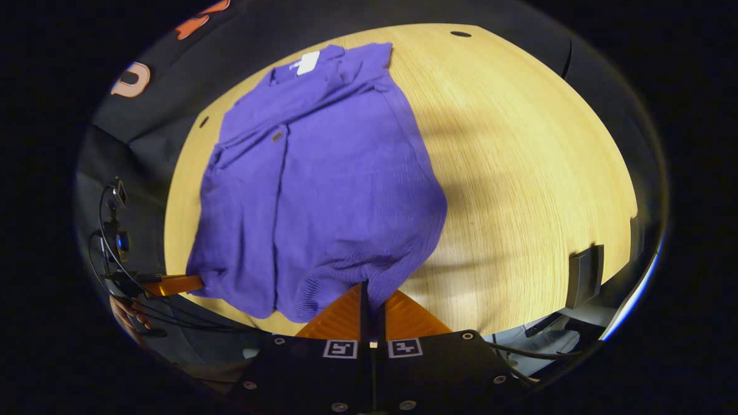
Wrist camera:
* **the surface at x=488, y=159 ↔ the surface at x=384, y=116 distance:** 13.8 centimetres
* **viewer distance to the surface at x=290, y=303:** 19.1 centimetres
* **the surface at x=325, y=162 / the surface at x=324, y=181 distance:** 2.8 centimetres
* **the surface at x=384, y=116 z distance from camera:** 22.8 centimetres
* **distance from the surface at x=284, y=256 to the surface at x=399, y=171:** 16.8 centimetres
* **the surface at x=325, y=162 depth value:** 22.9 centimetres
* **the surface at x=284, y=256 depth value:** 20.9 centimetres
